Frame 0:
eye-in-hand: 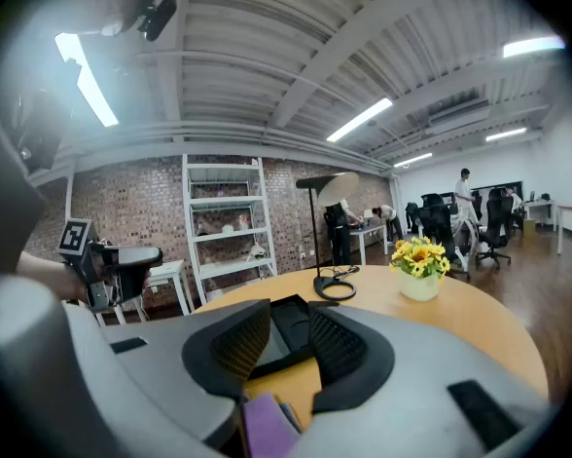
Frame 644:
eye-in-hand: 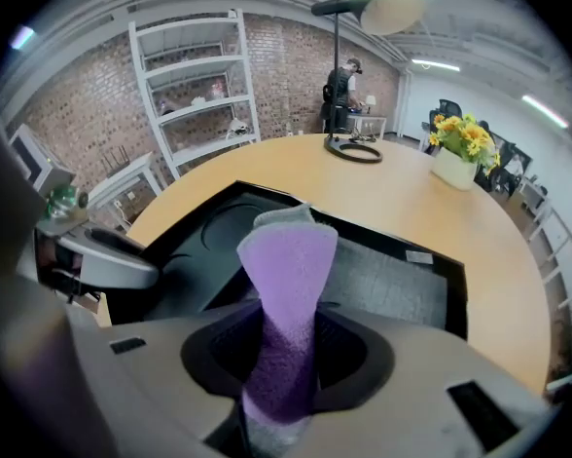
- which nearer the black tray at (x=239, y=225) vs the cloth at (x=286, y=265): cloth
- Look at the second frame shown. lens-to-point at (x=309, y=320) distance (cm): 8
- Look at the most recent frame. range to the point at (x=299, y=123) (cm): 224
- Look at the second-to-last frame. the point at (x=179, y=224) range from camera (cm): 194
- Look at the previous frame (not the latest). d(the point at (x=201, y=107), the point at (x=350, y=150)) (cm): 319
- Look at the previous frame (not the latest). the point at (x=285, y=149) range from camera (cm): 277
